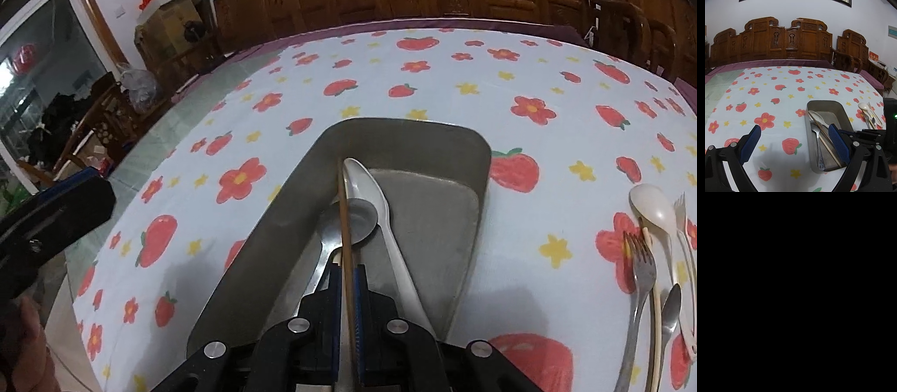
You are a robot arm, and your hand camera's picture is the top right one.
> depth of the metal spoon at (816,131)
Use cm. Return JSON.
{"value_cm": 24.5}
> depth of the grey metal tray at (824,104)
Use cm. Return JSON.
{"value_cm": 29.8}
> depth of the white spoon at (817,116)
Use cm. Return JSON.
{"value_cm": 27.8}
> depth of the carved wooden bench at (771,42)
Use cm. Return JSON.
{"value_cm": 107.0}
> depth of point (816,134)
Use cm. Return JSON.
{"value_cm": 23.9}
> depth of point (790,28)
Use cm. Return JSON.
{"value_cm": 101.3}
